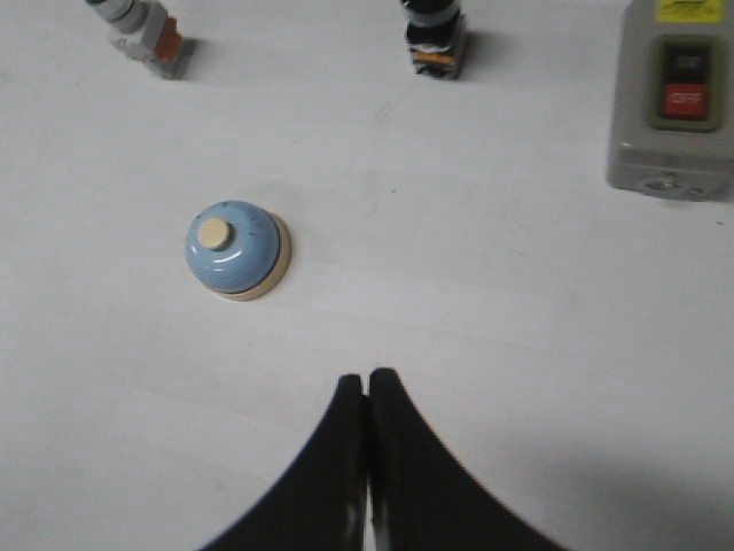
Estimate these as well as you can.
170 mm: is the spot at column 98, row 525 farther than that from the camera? yes
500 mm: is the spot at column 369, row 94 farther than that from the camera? no
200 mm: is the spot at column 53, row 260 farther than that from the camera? yes
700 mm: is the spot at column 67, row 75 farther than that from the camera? no
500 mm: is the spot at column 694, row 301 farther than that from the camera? no
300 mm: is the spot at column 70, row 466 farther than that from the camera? yes
